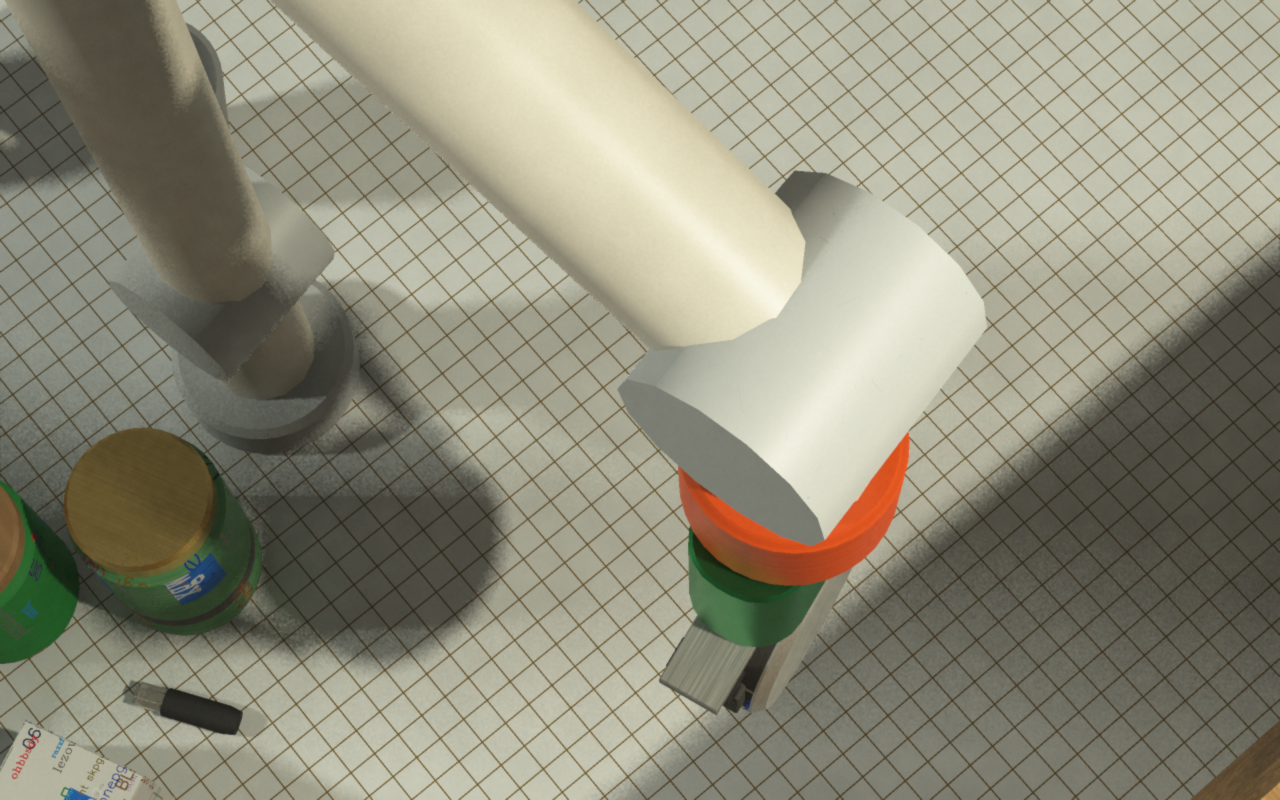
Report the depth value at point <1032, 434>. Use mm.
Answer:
1245 mm
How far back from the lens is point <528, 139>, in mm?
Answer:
613 mm
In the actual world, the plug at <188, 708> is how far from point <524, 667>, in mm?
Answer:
167 mm
